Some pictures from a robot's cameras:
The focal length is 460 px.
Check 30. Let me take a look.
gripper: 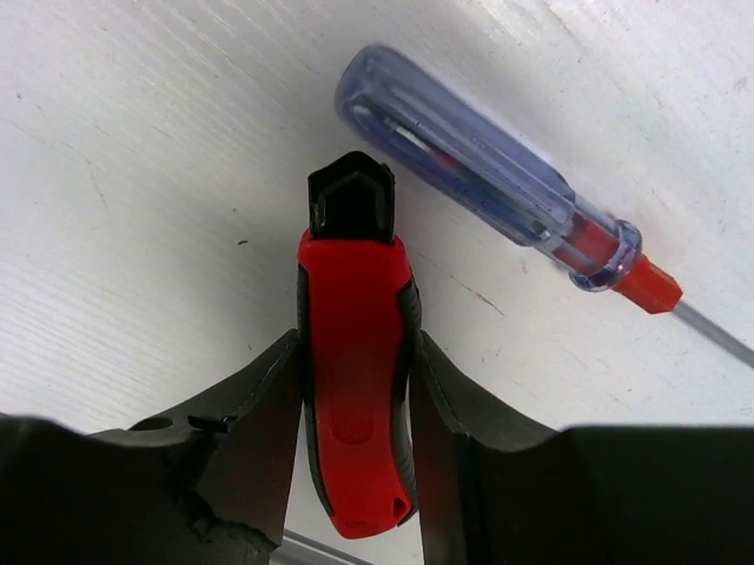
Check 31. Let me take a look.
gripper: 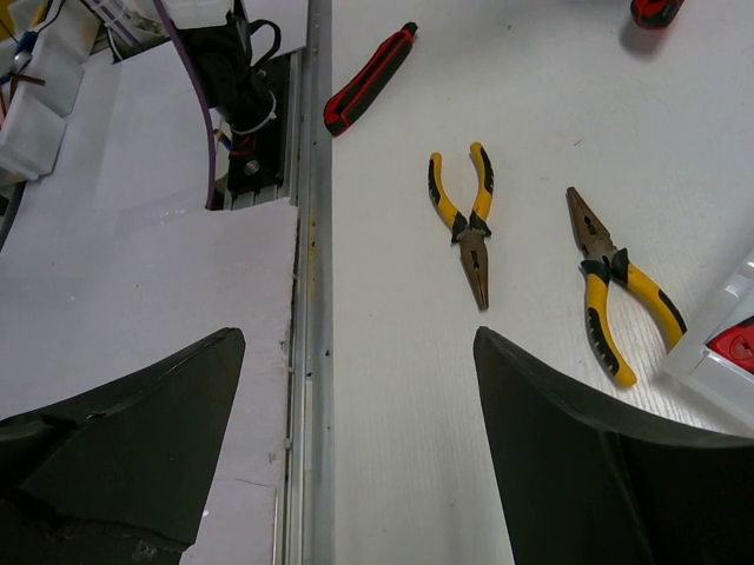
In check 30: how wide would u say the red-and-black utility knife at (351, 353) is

The red-and-black utility knife at (351, 353) is approximately 0.030 m in width.

